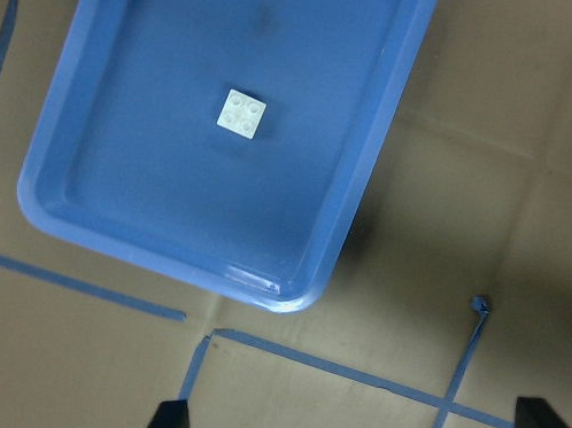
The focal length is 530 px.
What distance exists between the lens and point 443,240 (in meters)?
0.475

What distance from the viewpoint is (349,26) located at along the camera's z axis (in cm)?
44.3

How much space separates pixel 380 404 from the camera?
49.0 cm

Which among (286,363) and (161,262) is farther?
(286,363)

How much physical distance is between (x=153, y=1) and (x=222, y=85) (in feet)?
0.279

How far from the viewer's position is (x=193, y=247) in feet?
1.521

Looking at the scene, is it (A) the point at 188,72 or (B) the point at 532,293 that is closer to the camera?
(A) the point at 188,72

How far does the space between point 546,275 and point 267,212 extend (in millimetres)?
266

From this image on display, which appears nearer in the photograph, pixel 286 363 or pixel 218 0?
pixel 218 0

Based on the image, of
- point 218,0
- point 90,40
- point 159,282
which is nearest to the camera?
point 90,40

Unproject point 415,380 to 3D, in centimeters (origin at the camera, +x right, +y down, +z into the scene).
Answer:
(12.0, 15.5, 48.9)

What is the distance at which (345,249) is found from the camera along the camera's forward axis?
1.552 ft

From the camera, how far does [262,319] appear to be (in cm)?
47.7

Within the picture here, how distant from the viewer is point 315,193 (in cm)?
46.2

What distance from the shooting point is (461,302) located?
0.483 m

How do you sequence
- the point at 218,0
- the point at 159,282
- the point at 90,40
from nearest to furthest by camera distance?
the point at 90,40, the point at 218,0, the point at 159,282

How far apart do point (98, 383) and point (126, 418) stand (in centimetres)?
4.1

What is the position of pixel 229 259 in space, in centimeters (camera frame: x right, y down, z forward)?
(-4.9, 4.0, 46.7)

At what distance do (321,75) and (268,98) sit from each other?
4.9 cm

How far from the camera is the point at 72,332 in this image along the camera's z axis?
1.568 ft

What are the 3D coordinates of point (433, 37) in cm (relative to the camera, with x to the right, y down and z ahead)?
(12.8, -15.3, 45.2)

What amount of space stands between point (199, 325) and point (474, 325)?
0.252m

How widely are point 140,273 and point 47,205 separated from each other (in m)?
0.095
